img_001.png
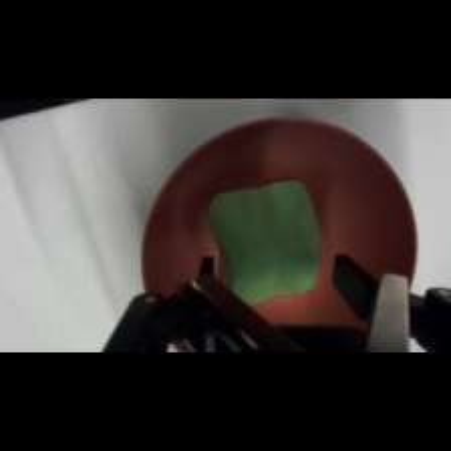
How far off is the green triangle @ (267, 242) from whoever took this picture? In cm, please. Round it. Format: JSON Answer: {"result_cm": 18}
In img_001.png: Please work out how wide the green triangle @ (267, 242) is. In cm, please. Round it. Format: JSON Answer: {"result_cm": 8}
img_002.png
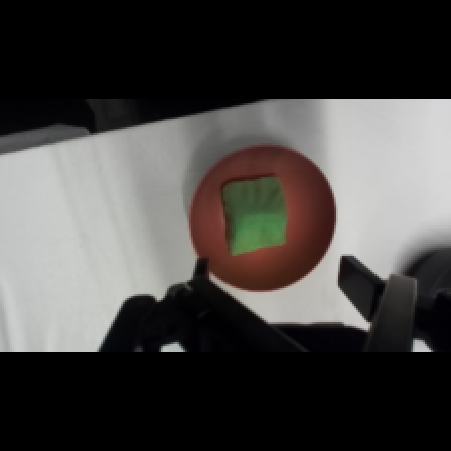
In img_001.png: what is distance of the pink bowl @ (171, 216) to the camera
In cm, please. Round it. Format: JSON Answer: {"result_cm": 16}
